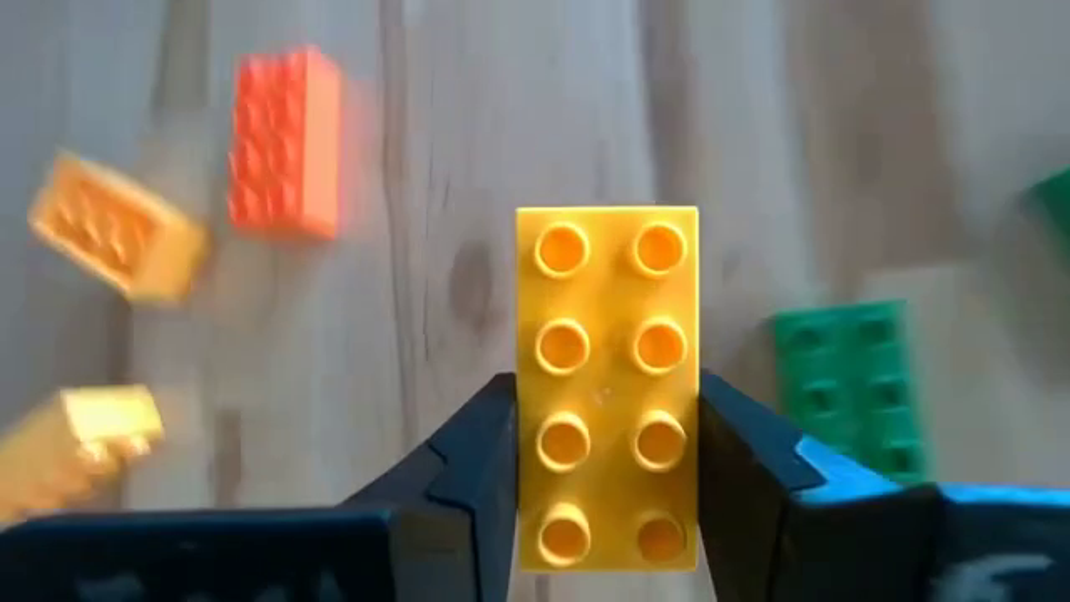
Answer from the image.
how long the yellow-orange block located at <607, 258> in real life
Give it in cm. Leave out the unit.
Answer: 6.0
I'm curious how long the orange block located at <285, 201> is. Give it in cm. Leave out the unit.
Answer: 6.7
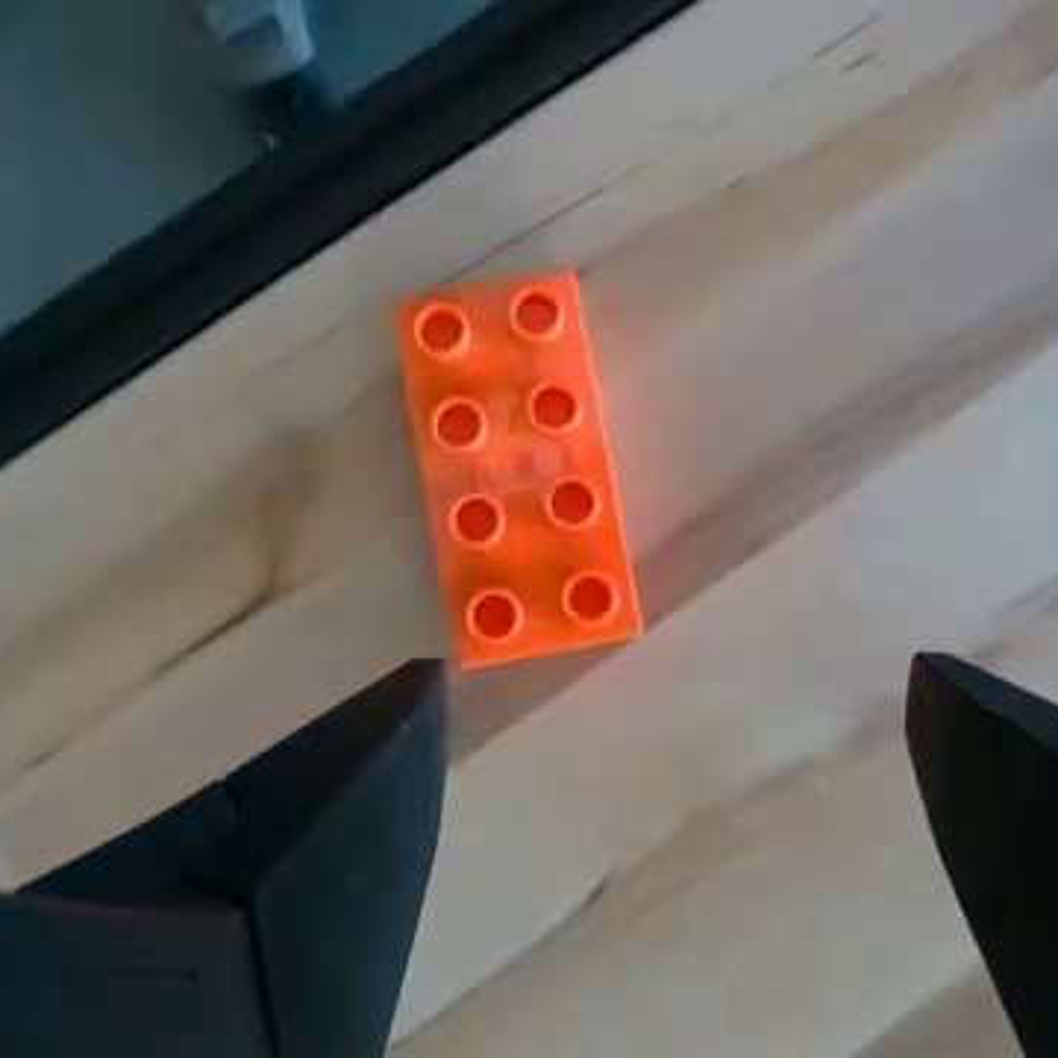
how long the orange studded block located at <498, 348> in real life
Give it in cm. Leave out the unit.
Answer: 6.5
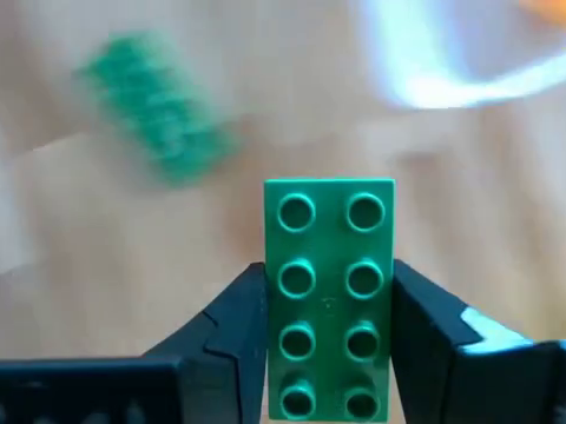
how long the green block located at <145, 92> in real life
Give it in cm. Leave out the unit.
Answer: 7.4
